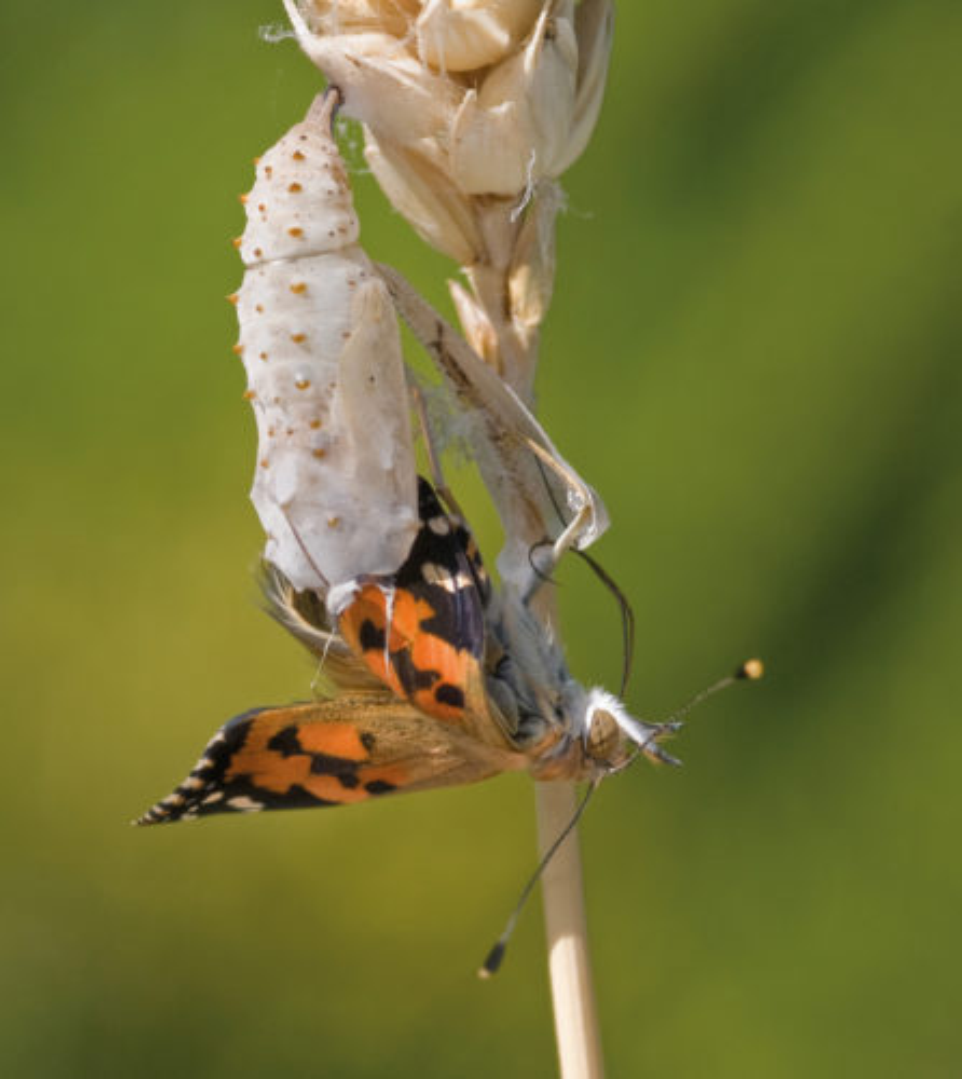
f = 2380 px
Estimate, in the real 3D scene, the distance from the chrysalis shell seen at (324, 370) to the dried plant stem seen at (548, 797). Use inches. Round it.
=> 1 inch.
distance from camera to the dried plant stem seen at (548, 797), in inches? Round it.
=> 5 inches.
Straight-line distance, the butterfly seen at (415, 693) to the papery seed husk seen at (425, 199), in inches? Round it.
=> 1 inch.
